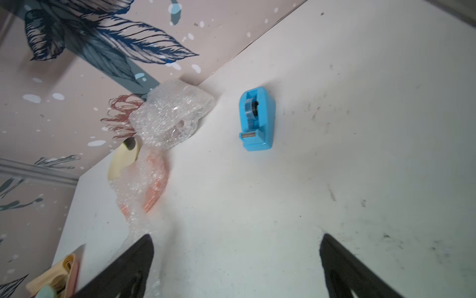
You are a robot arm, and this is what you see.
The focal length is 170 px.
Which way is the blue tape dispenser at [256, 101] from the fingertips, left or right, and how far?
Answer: right by 3.4 centimeters
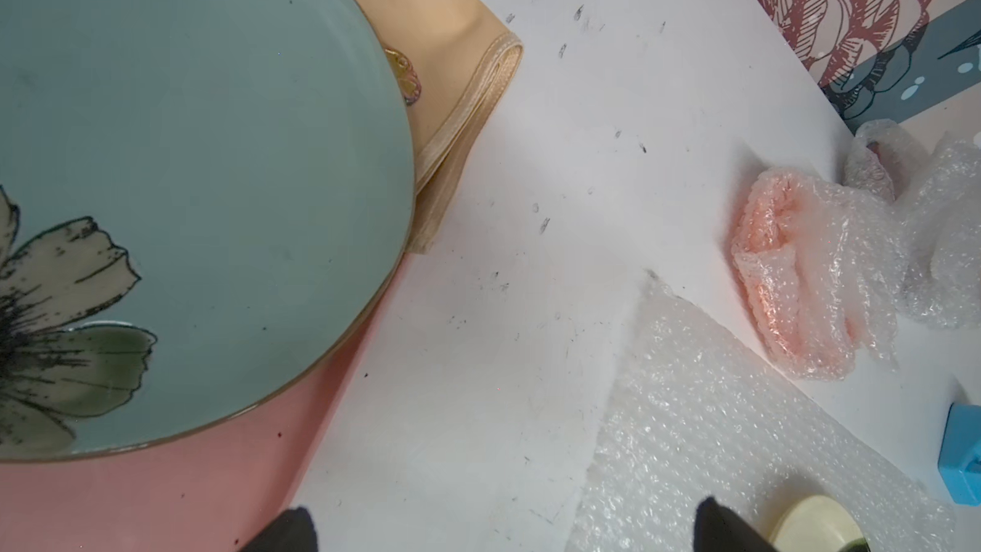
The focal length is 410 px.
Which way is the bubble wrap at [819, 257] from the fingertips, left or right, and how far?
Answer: right by 21.8 centimeters
